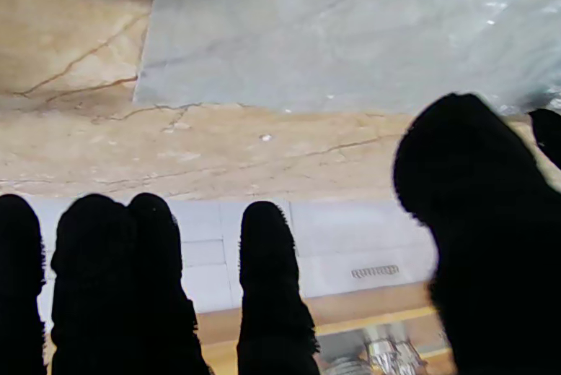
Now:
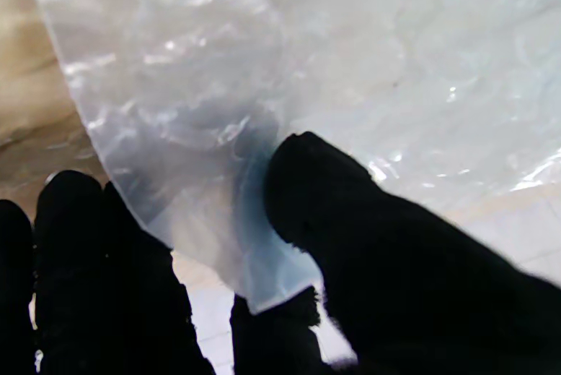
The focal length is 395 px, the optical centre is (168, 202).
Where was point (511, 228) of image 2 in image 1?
[394, 220]
